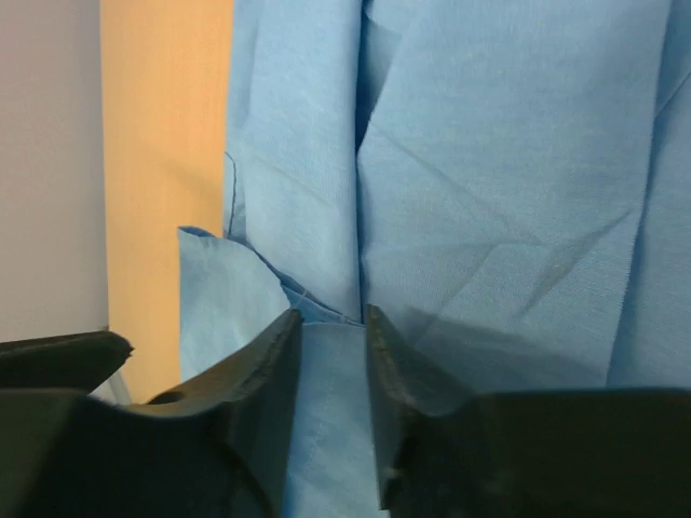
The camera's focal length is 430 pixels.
Of the point at x=266, y=21 and the point at x=459, y=16, which sits deeper in the scene?
the point at x=266, y=21
I want to know how far the point at x=228, y=194 is from the point at x=459, y=16.
around 7.0 in
From where this photo was taken, how far away is the point at x=228, y=194?
around 10.1 in
Which object has the greater depth, the point at x=218, y=369 or the point at x=41, y=124?
the point at x=41, y=124
From where this photo was taken, how far away is the point at x=411, y=213?
around 5.8 in
